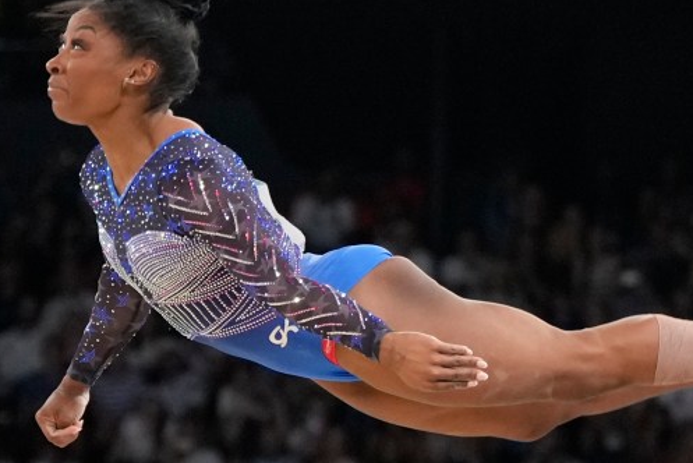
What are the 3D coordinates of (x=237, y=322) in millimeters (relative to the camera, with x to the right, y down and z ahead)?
(-273, 230, 9835)

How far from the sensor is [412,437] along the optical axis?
21.6m

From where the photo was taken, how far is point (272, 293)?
29.8 ft

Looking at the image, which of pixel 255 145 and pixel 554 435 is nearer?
pixel 554 435

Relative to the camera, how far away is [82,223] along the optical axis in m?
25.8

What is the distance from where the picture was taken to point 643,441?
68.9 feet

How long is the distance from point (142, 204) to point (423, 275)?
98 cm

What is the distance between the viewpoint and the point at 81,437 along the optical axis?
22.6 m

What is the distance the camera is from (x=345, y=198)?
82.0ft

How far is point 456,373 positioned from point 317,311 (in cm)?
57

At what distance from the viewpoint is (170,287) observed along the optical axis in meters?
9.67

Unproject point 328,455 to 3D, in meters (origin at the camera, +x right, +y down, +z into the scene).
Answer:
(-0.10, 1.23, 21.49)

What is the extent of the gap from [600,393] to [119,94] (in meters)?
1.59

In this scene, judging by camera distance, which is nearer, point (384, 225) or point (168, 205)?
point (168, 205)

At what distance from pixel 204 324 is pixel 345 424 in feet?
41.3

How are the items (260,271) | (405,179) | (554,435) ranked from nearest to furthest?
(260,271) → (554,435) → (405,179)

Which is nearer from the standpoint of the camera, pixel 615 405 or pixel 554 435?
pixel 615 405

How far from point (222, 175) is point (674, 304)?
13.6m

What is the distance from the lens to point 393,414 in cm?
1047

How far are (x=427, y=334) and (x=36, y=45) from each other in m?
19.1

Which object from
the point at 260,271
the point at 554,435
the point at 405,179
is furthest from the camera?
the point at 405,179

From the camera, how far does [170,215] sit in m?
9.27

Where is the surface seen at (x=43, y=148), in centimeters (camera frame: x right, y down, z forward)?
(-225, -62, 2915)
